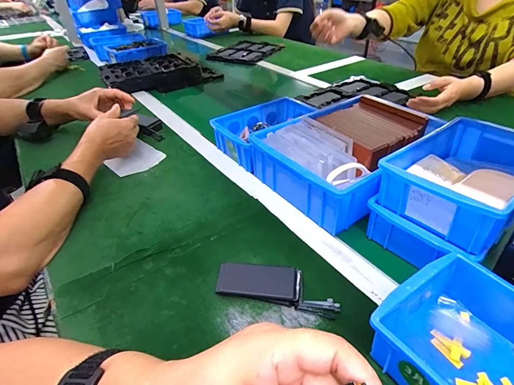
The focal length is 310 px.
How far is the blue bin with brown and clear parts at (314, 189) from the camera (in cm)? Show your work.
Opposite edges: (249, 138), (360, 98)
True size ≈ 19.9 cm
Apparent size = √((360 - 249)² + (138 - 98)²) = 118 px
Distance = focal length · true size / apparent size = 310 · 19.9 / 118 = 52.3 cm
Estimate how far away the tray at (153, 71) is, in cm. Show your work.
Opposite edges: (99, 67), (223, 76)
True size ≈ 40.6 cm
Apparent size = √((223 - 99)² + (76 - 67)²) = 124 px
Distance = focal length · true size / apparent size = 310 · 40.6 / 124 = 101.5 cm
